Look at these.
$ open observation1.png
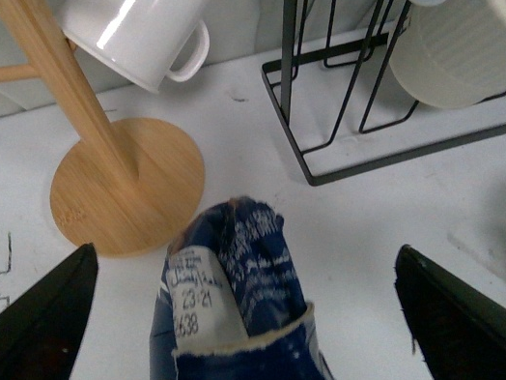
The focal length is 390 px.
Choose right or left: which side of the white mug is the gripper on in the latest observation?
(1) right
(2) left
1
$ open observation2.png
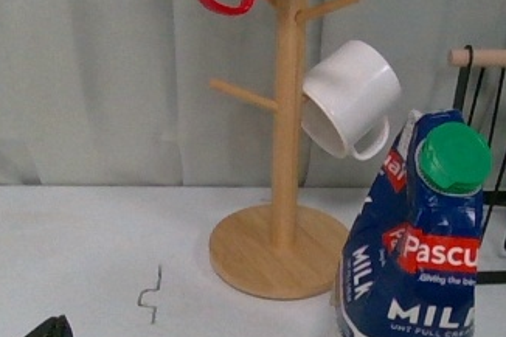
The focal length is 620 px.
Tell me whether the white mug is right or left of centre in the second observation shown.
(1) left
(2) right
2
